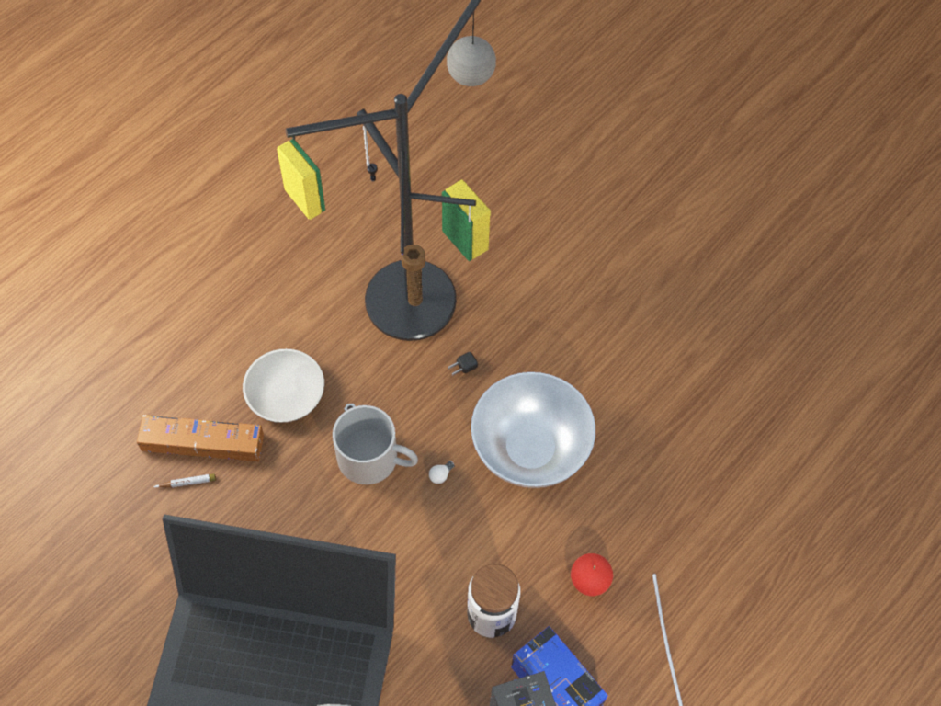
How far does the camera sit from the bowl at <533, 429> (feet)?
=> 6.4 feet
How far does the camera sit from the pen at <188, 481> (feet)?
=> 6.2 feet
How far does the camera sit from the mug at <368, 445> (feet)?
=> 6.3 feet
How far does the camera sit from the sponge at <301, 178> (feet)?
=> 5.2 feet
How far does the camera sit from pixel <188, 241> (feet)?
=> 6.9 feet
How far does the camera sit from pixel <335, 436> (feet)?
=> 6.1 feet
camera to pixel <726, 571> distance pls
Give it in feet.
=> 6.1 feet
